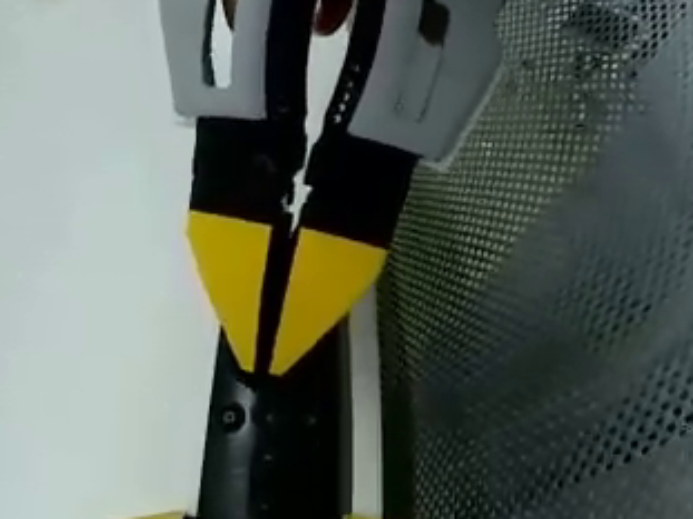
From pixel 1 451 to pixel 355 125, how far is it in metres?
0.15

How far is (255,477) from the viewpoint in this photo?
12.0 centimetres

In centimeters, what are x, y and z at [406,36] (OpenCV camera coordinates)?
(1.5, -4.9, 9.6)

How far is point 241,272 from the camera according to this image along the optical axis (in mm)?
118

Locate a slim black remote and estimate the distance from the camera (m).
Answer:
(270, 468), 0.122 m

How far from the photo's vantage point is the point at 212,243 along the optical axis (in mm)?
115

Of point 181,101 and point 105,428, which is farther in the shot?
point 105,428

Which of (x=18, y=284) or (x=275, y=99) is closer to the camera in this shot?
(x=275, y=99)

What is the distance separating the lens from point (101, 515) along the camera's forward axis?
111 millimetres

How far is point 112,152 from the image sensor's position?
215mm

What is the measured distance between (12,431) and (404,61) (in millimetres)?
162

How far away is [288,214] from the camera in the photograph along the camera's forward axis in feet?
0.39

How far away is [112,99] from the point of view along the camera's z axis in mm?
247

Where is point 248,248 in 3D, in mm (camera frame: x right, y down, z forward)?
(-24, -3, 116)

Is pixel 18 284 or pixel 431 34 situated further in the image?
pixel 18 284

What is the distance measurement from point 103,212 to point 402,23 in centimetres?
15.5

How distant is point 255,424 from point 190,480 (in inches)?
1.05

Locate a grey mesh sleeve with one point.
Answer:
(691,335)

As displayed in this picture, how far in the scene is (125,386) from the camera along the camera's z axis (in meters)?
0.14
